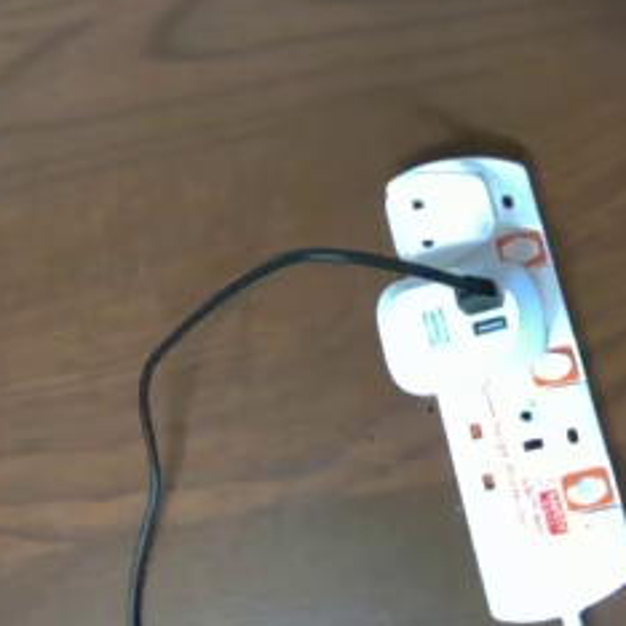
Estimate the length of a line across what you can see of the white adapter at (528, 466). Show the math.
True span ~ 6.5 cm
Endpoints: (462, 486), (606, 444)
Span in pixels = sqrt((606 - 462)**2 + (486 - 444)**2) = 150 px
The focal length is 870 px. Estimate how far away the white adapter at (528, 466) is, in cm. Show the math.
Distance from the camera = focal length * true span / span in pixels = 870 * 6.5 / 150 = 37.7 cm
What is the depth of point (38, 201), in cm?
48.6
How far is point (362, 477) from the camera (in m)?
0.419
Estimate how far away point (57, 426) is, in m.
0.459
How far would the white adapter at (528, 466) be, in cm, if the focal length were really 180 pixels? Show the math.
Distance from the camera = focal length * true span / span in pixels = 180 * 6.5 / 150 = 7.8 cm
